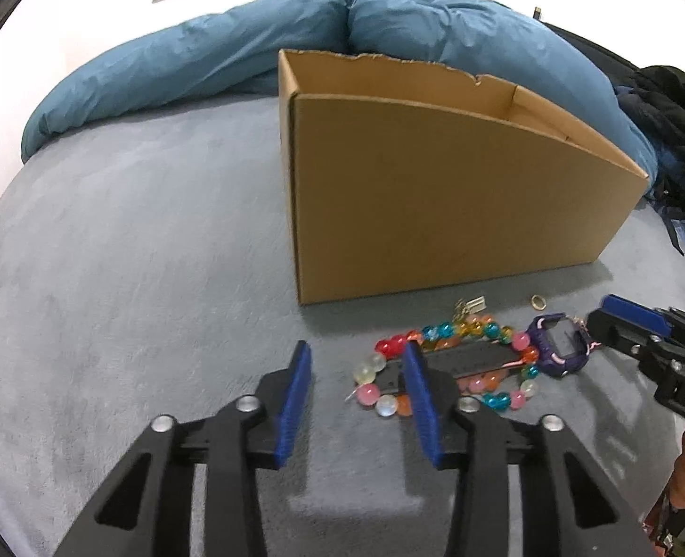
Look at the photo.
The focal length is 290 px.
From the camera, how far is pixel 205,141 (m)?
0.317m
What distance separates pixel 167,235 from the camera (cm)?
19.6cm
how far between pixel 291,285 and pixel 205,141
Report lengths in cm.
27.4cm
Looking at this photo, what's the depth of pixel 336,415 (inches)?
4.9in
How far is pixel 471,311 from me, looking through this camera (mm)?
170mm
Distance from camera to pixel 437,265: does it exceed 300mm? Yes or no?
no
